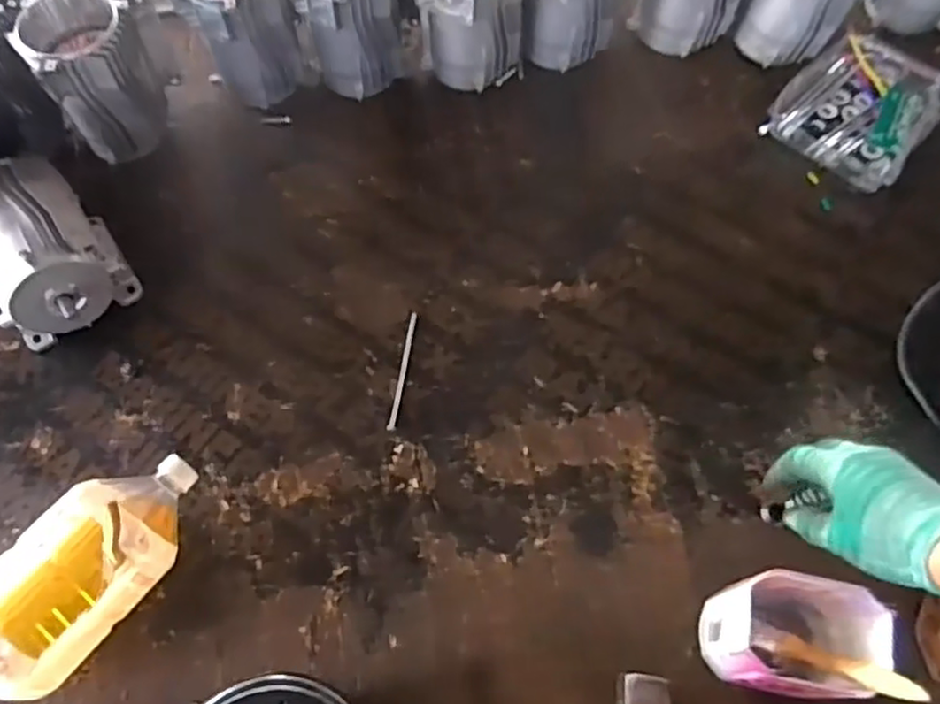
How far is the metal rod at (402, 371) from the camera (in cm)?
64.0
